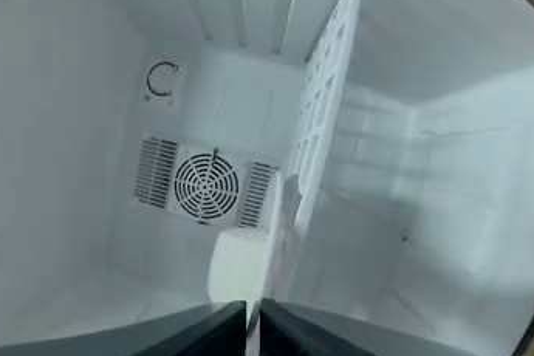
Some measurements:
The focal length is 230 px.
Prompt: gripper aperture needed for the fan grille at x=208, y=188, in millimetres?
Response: The real-world width of the fan grille at x=208, y=188 is close to 81 mm.

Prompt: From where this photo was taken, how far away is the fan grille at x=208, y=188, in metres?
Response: The z-distance from the camera to the fan grille at x=208, y=188 is 0.286 m.

